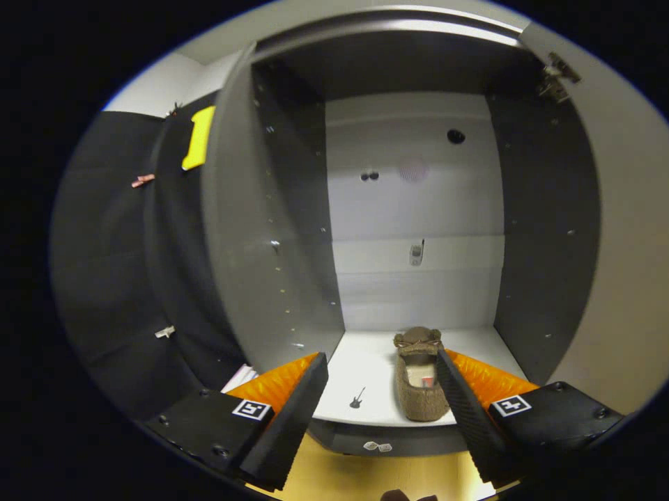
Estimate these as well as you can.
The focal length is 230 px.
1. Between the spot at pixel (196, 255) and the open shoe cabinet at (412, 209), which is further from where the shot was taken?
My answer is the spot at pixel (196, 255).
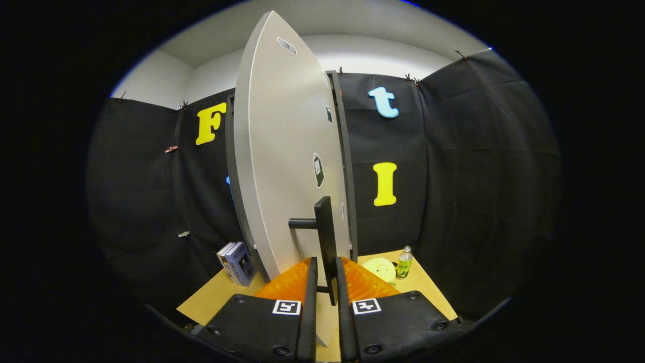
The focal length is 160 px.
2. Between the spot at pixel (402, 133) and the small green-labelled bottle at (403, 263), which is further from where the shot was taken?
My answer is the spot at pixel (402, 133).
